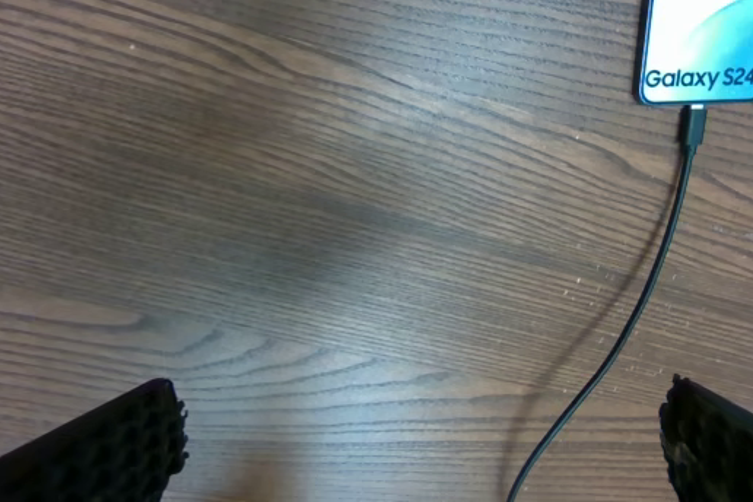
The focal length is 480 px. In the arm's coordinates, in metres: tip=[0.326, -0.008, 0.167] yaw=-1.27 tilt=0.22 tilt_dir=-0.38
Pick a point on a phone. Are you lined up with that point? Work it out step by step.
Phone: at (711, 18)
Spot straight below the gripper: (363, 211)
Offset right in the image ≈ 0.183 m
Offset up in the image ≈ 0.103 m
Image right, in the arm's axes = (cos(yaw), sin(yaw)) = (cos(-1.27), sin(-1.27)) = (0.296, -0.955)
Image up, in the arm's axes = (-sin(yaw), cos(yaw)) = (0.955, 0.296)
Move = offset right × image right + offset up × image up = 0.183 × (0.296, -0.955) + 0.103 × (0.955, 0.296) = (0.153, -0.144) m
Goal = tip + move = (0.326, -0.008) + (0.153, -0.144) = (0.479, -0.152) m
Distance to move = √(0.153² + (-0.144)²) = 0.210 m
Lined up (within 0.02 m)? 0.210 ≥ 0.02, so no
